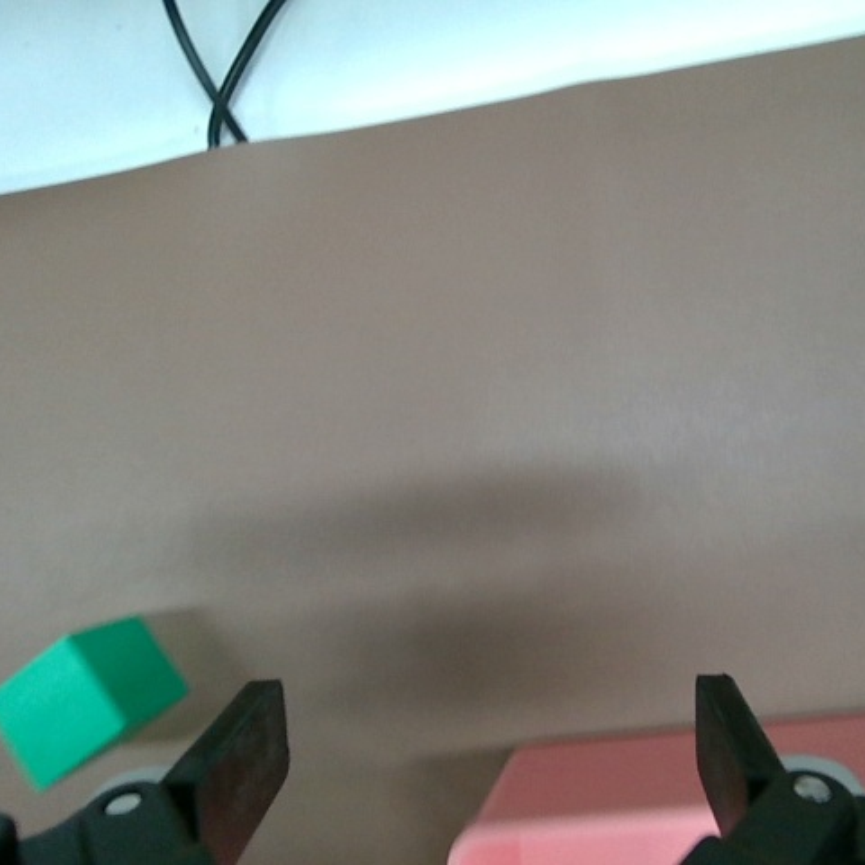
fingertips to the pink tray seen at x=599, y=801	0.124 metres
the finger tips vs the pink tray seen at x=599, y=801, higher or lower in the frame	higher
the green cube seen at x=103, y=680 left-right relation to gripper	left
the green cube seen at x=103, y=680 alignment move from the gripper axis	left 0.182 metres; down 0.066 metres
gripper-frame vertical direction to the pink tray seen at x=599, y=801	down
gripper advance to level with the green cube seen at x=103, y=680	0.140 metres
